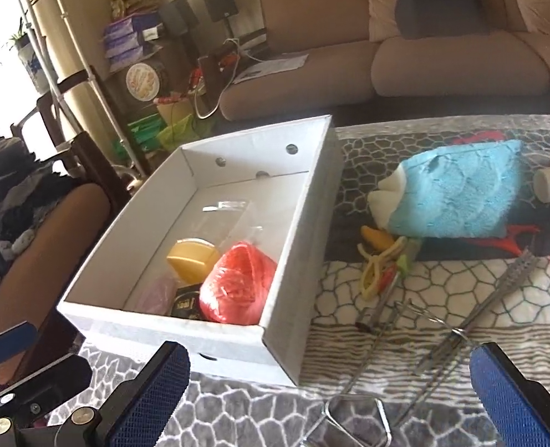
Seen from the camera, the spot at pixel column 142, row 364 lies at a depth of 0.41 metres.
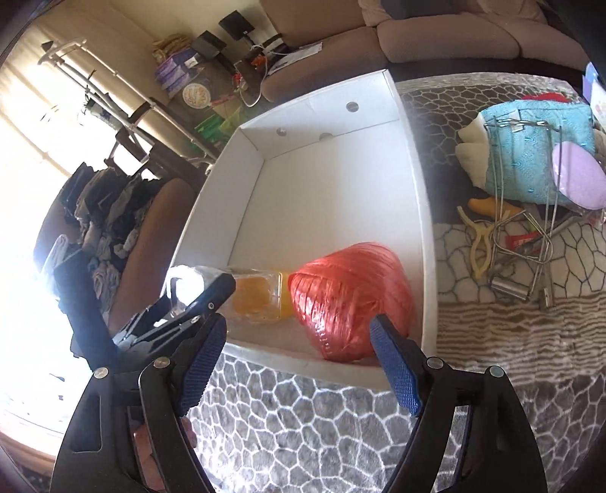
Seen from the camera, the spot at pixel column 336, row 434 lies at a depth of 0.19 metres.
